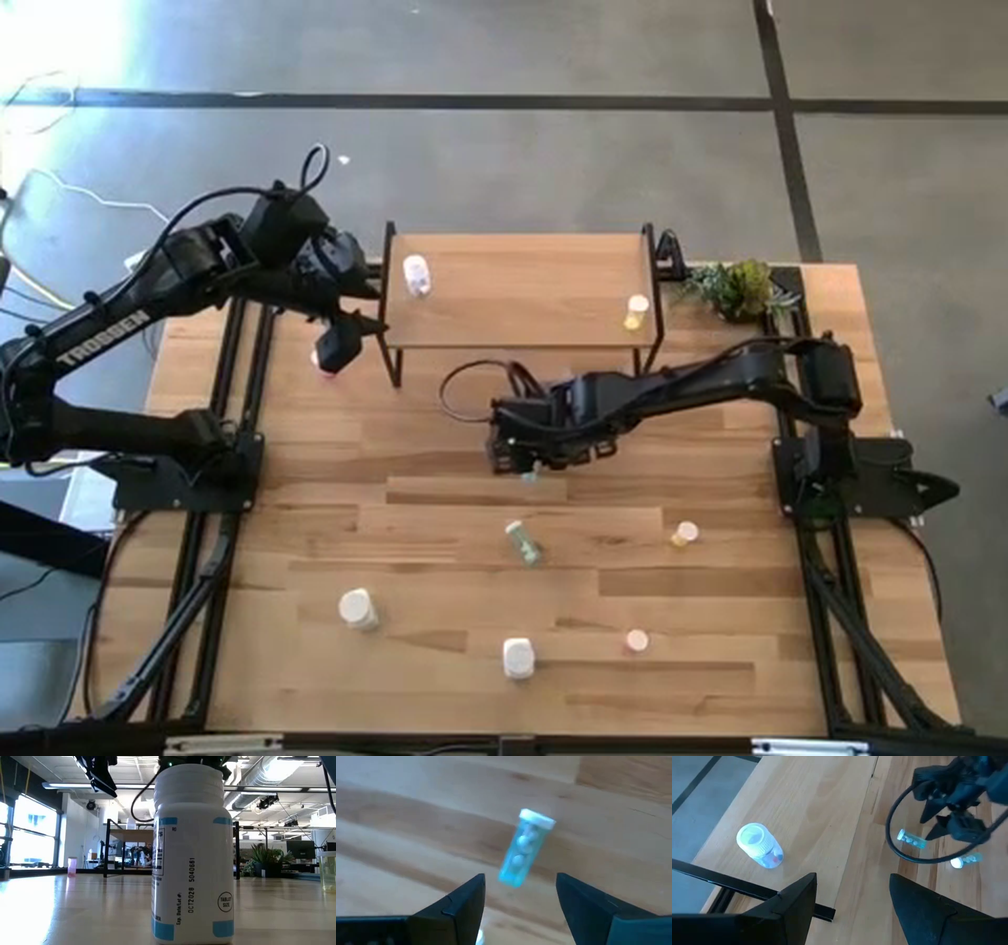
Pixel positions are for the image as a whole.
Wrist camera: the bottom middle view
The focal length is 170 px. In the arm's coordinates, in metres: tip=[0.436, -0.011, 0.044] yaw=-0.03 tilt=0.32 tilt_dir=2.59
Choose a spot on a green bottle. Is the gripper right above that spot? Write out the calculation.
Green bottle: at (524, 853)
Going straight down, the gripper lands at: (533, 860)
Gap right in the picture ~ -0.008 m
Gap up in the picture ~ 0.006 m
Picture right, in the arm's axes = (cos(yaw), sin(yaw)) = (cos(-0.03), sin(-0.03)) = (1.000, -0.030)
Picture up, in the arm's axes = (-sin(yaw), cos(yaw)) = (0.030, 1.000)
Move = gap right * picture right + gap up * picture up = -0.008 * (1.000, -0.030) + 0.006 * (0.030, 1.000) = (-0.008, 0.006) m
Target = tip + move = (0.436, -0.011) + (-0.008, 0.006) = (0.428, -0.005) m
Distance to move = sqrt((-0.008)**2 + 0.006**2) = 0.010 m
Lined up (within 0.02 m)? 0.010 < 0.02, so yes
